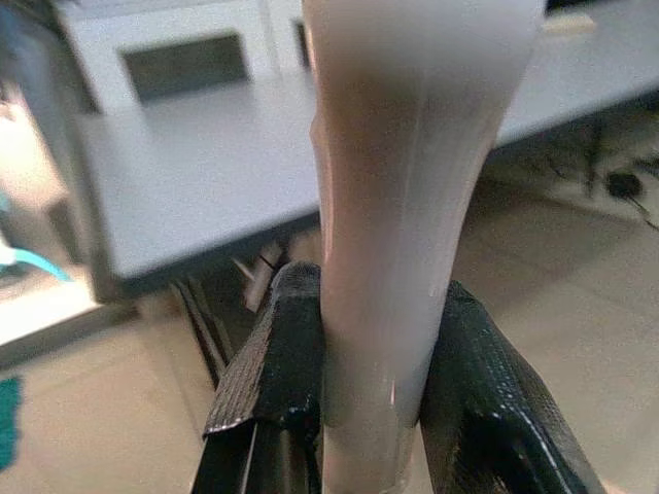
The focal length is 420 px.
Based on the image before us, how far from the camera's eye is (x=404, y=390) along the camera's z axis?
0.073 m

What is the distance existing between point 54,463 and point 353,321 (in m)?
1.015

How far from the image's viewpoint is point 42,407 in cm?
92.1

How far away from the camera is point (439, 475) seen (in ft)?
0.212

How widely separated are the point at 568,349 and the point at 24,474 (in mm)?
1116

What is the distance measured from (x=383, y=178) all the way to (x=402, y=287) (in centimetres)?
1.7

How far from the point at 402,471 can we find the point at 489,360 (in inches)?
1.82

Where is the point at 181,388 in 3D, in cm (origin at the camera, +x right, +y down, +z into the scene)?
(-32.9, 31.0, 91.5)

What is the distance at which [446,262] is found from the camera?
63 millimetres

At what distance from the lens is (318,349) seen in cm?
6.4

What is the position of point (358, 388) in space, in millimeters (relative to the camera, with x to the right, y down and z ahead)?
(5, 24, 72)

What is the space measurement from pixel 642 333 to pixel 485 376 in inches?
41.45

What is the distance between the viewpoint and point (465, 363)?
0.061 metres

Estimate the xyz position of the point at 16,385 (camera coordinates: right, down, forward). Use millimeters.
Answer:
(-743, 325, 983)

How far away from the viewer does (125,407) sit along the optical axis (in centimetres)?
89.4

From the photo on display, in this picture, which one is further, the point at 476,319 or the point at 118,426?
the point at 118,426

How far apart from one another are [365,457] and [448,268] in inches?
1.74

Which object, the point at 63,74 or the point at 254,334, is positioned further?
the point at 63,74

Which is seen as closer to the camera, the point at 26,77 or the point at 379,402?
the point at 379,402

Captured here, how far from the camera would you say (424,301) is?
64 millimetres

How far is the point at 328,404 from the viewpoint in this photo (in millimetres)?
77
